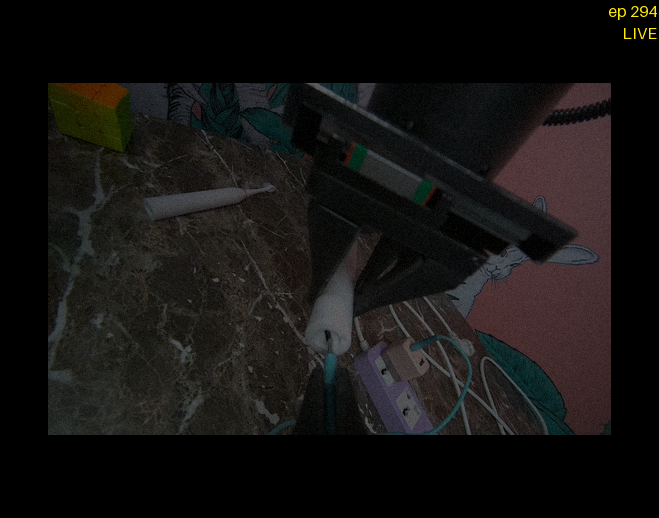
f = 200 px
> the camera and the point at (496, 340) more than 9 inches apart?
yes
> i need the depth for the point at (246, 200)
13.8 inches
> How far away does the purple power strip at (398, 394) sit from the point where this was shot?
10.3 inches
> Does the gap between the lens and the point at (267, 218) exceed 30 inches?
no
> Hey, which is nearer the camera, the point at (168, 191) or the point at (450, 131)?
the point at (450, 131)
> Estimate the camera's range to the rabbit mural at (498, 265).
20.7 inches
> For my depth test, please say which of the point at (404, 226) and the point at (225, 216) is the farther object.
the point at (225, 216)
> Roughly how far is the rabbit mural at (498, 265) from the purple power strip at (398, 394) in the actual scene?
18.7 inches
